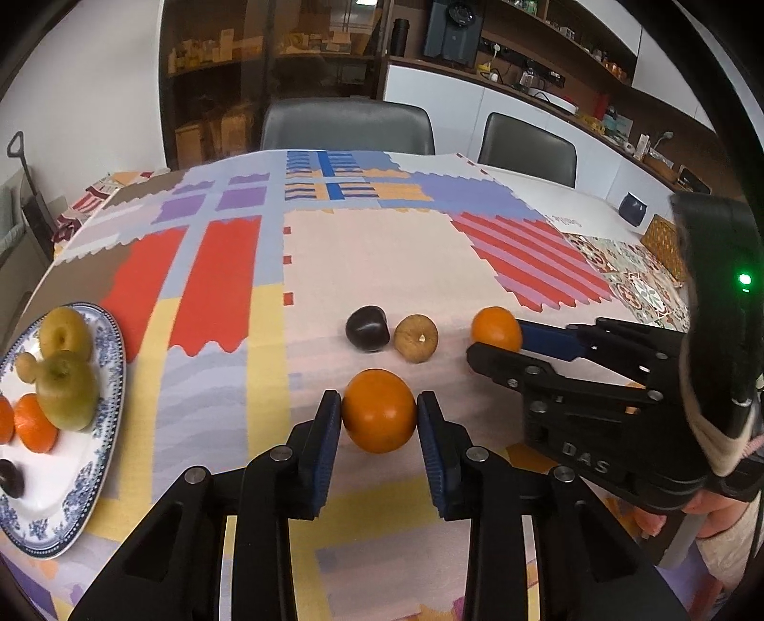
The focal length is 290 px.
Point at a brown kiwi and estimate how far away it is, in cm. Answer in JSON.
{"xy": [415, 337], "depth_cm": 16.8}
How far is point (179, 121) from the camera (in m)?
0.739
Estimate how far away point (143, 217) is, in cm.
27.4
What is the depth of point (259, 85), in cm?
74.2
